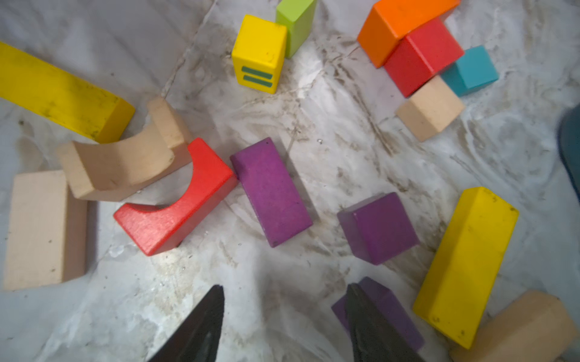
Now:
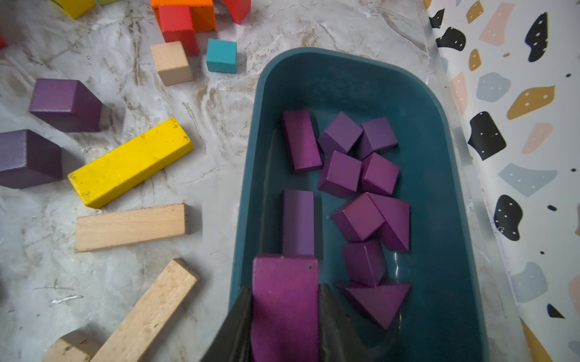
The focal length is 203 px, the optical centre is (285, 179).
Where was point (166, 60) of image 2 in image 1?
[441, 111]
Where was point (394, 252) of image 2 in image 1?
out of view
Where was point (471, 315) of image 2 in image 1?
out of view
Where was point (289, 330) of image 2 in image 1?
moved
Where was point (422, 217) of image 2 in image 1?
out of view
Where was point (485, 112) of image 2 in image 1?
out of view
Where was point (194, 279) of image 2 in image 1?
out of view
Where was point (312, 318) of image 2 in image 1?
moved
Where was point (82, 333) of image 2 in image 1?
out of view
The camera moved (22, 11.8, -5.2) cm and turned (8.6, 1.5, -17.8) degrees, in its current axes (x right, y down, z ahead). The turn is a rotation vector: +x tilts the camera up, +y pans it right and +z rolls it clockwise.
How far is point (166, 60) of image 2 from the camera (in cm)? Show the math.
In image 1: (441, 111)
Lens distortion: small, but non-square pixels can throw off triangulation
Depth ≈ 19.4 cm
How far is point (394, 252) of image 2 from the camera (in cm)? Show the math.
In image 1: out of view, so can't triangulate
Depth ≈ 19.4 cm
